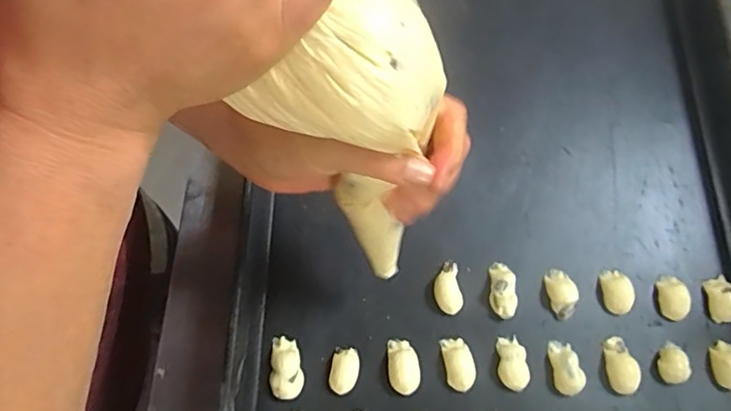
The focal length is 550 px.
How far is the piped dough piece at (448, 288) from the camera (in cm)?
42.0
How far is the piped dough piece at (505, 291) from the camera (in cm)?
42.1
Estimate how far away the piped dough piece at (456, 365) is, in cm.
40.3
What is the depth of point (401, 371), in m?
0.394
